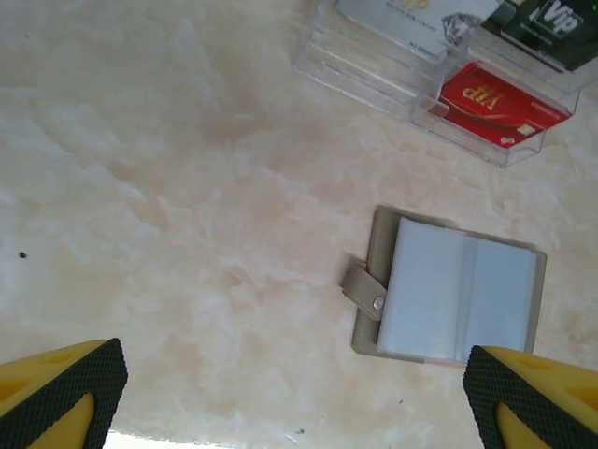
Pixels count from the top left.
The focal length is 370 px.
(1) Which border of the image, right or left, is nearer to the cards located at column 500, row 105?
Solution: Right
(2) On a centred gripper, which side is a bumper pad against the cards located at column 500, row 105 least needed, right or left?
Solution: Left
